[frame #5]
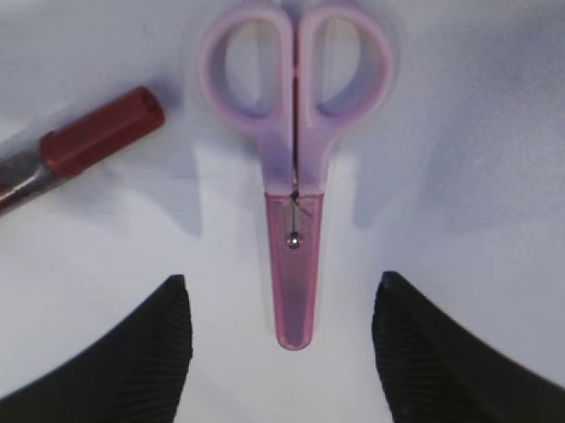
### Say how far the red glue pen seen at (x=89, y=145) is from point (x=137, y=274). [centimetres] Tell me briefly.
5.4 cm or so.

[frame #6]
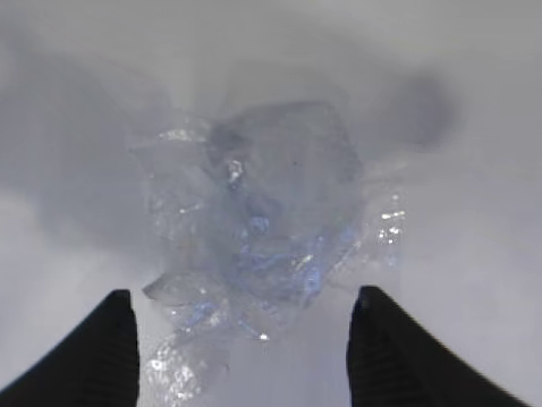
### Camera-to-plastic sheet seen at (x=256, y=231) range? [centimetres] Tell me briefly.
Estimated at 17.7 cm.

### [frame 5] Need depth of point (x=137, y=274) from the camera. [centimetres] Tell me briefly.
Its depth is about 15.4 cm.

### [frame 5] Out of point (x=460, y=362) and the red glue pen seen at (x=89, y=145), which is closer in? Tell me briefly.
Point (x=460, y=362), by the look of it.

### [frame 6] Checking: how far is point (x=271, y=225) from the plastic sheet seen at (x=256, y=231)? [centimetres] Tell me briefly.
My estimate is 0.5 cm.

